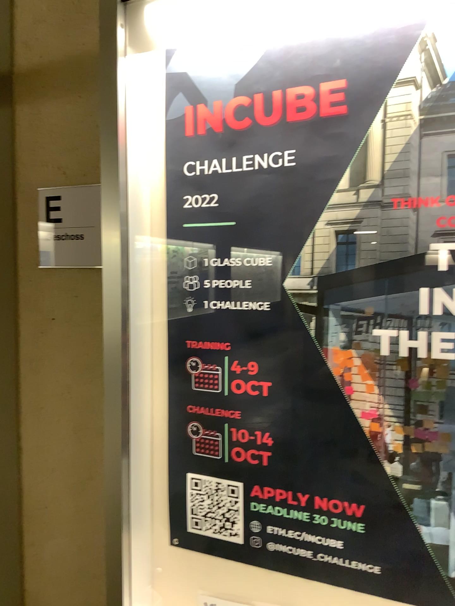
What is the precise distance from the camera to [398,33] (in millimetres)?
943

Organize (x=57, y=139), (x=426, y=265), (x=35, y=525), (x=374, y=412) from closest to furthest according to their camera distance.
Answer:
(x=426, y=265), (x=374, y=412), (x=57, y=139), (x=35, y=525)

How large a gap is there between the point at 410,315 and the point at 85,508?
0.98m

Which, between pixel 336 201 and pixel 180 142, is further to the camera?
pixel 180 142

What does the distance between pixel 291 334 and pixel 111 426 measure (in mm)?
444

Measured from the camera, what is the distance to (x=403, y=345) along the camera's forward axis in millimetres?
969

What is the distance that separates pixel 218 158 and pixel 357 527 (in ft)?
2.71

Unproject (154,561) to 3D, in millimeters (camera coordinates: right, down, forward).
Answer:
(-177, 645, 1233)

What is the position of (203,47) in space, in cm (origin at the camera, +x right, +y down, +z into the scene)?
(-5, -52, 107)

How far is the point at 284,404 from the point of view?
1.08m

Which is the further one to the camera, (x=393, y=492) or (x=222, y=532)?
(x=222, y=532)

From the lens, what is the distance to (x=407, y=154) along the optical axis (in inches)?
37.1

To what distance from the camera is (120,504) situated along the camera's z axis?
1.14m

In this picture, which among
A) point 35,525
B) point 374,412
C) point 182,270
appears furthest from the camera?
point 35,525

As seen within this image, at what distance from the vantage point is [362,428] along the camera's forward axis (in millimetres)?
1009

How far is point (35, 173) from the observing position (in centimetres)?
138

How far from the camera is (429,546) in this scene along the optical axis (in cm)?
97

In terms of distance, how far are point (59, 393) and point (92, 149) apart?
653mm

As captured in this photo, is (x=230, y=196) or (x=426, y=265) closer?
(x=426, y=265)

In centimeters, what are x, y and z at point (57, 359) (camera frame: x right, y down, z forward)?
(-46, 17, 137)

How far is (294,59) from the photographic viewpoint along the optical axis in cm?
102

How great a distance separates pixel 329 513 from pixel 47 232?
0.98 meters

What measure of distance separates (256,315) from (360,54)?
1.81 ft
